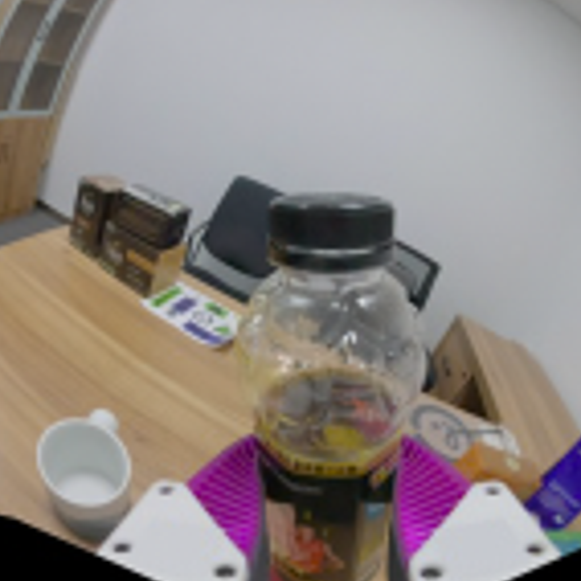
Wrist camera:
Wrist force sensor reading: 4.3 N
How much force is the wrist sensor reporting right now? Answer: The wrist force sensor is reporting 4.3 N.
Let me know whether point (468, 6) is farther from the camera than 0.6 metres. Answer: yes
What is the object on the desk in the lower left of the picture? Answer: A white mug
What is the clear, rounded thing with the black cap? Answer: It is a plastic bottle with a dark label.
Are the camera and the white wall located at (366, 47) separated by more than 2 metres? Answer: no
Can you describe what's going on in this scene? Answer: A gripper with magenta ridged fingers is holding a clear plastic bottle over a wooden desk in what looks like an office. Other items are spread around the desk, including a white mug and some dark brown boxes. Behind it are a dark chair, wooden cabinets and a plain white wall.
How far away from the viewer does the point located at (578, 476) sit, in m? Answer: 0.41 metres
